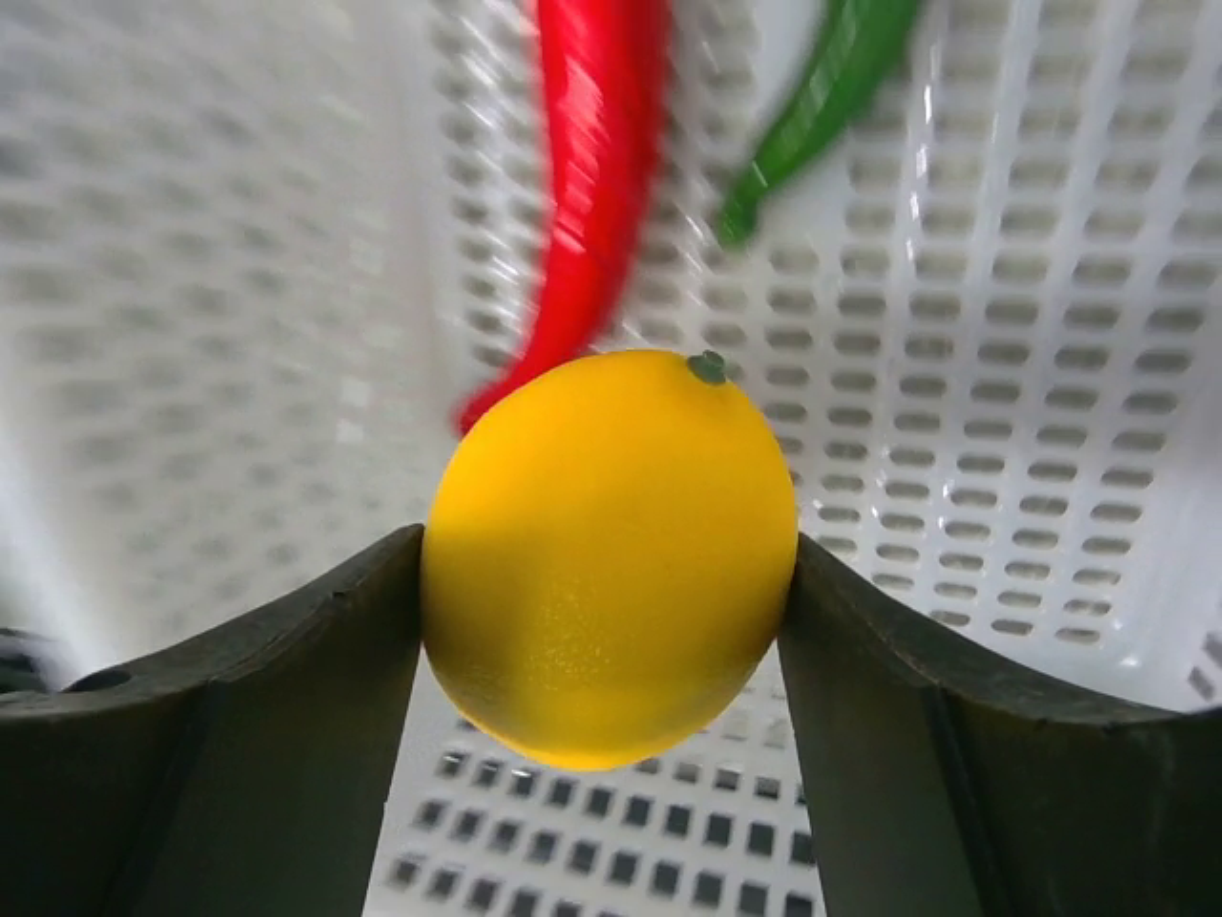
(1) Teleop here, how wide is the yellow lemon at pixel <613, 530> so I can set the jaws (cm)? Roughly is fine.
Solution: 6 cm
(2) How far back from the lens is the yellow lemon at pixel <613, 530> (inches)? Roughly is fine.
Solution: 4 in
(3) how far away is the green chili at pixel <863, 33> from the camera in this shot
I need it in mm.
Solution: 130 mm
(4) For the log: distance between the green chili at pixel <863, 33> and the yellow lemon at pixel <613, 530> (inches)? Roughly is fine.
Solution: 4 in
